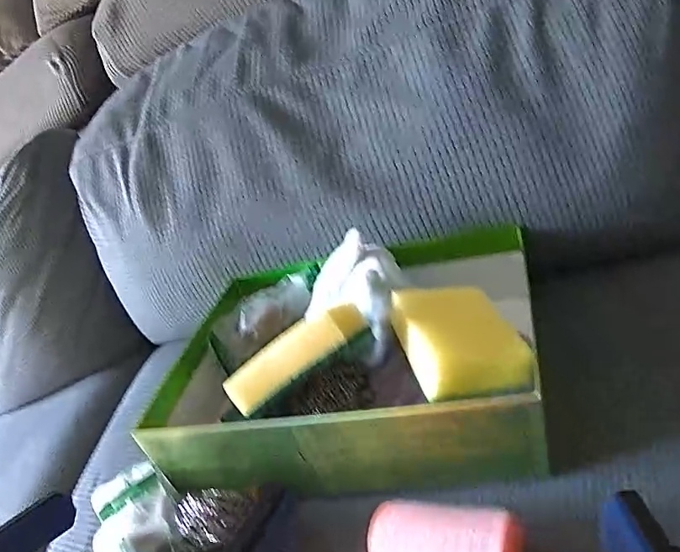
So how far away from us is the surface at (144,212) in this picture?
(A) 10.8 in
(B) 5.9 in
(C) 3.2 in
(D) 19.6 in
(D) 19.6 in
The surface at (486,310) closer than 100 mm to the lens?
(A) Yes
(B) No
(B) No
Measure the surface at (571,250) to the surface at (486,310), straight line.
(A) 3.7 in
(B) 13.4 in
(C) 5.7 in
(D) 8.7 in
(C) 5.7 in
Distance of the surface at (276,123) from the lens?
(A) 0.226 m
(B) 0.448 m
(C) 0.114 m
(B) 0.448 m
